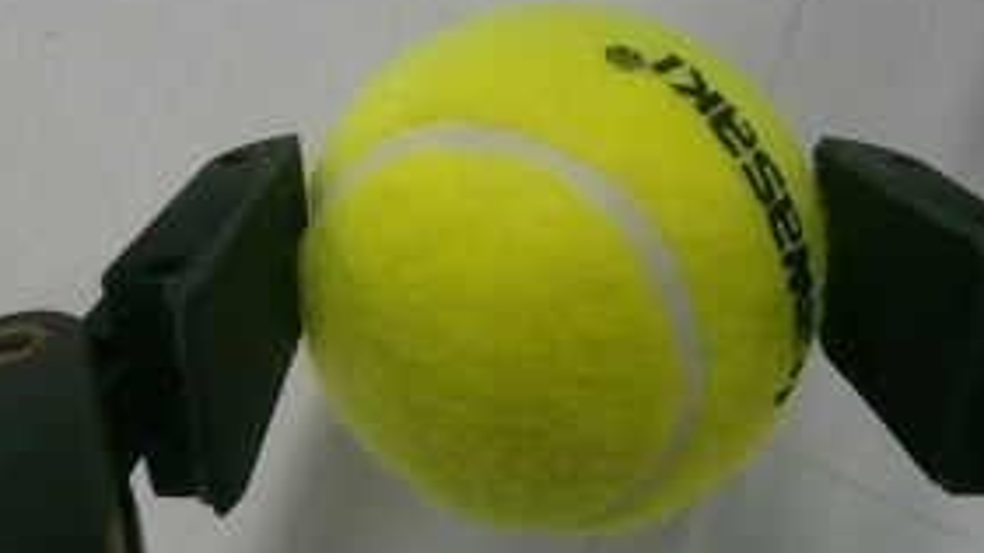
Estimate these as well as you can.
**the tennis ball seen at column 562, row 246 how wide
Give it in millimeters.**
Approximately 66 millimeters.

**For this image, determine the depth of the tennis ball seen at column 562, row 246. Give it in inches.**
The camera is 3.2 inches from the tennis ball seen at column 562, row 246.

